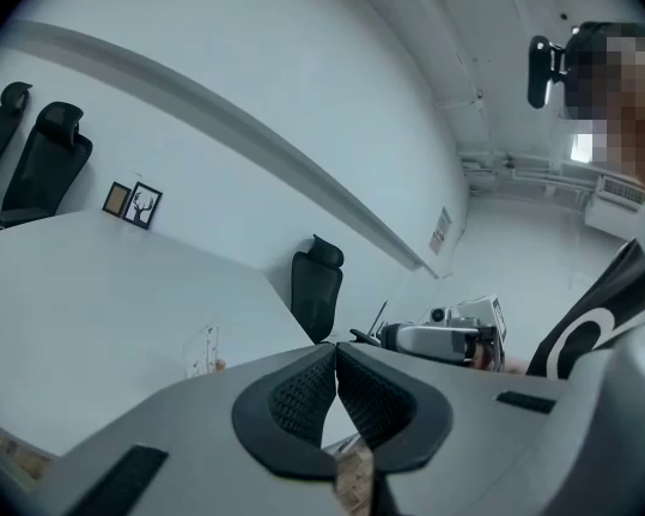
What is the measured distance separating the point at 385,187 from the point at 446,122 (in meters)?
1.427

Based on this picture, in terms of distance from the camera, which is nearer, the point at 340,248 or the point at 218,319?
the point at 218,319

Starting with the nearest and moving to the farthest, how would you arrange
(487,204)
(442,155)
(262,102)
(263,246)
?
(262,102)
(263,246)
(442,155)
(487,204)

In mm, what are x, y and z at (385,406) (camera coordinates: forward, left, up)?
(63, -27, -66)

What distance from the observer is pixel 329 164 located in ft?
3.242

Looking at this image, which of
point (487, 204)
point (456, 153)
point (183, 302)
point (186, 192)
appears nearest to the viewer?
point (183, 302)

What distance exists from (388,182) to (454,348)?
4.518ft

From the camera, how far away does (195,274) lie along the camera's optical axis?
0.613 m

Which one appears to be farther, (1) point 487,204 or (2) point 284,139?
(1) point 487,204

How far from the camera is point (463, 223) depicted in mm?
2324

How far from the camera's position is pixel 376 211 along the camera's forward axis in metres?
1.275

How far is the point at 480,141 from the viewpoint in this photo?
4.786 feet

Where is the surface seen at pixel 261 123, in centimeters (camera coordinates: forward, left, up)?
(74.8, 30.6, 65.4)

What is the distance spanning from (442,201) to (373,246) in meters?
1.110

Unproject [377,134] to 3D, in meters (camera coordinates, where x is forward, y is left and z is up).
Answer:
(1.100, -0.378, 0.881)

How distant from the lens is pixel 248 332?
1.524ft

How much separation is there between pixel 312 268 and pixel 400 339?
3.389ft

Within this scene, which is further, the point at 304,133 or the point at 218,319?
the point at 304,133

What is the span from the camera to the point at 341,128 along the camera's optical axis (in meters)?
0.957

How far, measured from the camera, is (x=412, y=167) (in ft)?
4.517

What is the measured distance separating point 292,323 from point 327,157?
2.953 ft

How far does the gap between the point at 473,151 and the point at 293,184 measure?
2294 mm

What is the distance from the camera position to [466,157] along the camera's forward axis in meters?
1.781
